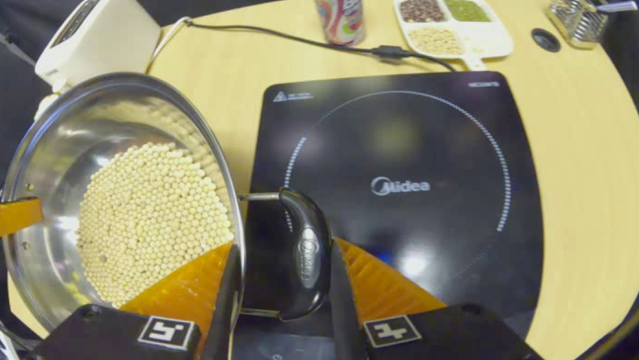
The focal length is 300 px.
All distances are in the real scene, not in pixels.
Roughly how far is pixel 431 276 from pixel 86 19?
56.7cm

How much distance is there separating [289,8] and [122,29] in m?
0.298

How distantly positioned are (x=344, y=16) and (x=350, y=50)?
61 millimetres

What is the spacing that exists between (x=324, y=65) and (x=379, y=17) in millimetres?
134

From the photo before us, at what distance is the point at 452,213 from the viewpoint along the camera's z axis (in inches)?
9.06

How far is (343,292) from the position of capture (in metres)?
0.104

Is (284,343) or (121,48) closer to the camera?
(284,343)

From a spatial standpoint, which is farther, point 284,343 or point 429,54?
point 429,54

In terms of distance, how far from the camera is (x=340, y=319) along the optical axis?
0.090 meters

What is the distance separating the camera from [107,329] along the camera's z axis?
0.056m

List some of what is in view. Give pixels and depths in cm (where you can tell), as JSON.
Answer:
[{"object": "wire holder", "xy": [575, 11]}, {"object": "induction cooktop", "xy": [403, 189], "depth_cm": 24.7}]

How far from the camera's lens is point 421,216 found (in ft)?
0.775

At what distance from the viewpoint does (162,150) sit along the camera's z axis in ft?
0.705

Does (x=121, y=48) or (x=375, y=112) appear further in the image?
(x=121, y=48)

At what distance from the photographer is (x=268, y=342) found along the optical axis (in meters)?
0.223

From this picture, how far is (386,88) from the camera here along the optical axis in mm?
282

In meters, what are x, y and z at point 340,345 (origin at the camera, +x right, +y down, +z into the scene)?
(0.009, 0.059, 0.077)

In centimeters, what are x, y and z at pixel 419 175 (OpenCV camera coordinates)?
(8.7, -0.1, 24.8)
